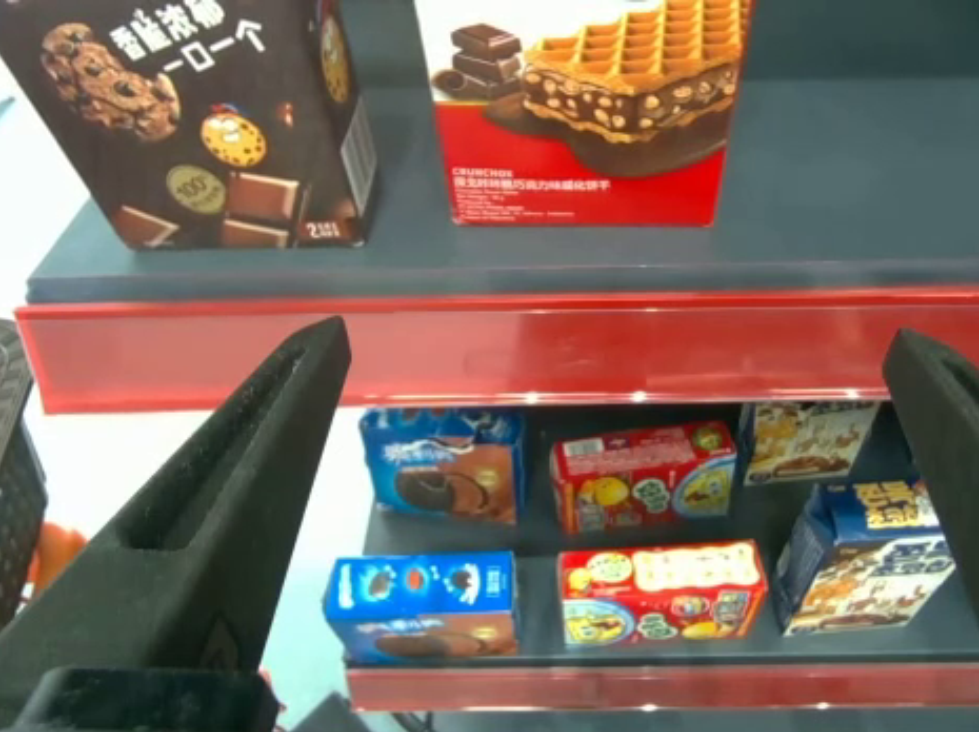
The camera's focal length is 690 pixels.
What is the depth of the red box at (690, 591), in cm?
48.2
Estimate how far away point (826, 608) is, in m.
0.493
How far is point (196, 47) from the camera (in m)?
0.190
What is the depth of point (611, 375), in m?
0.238
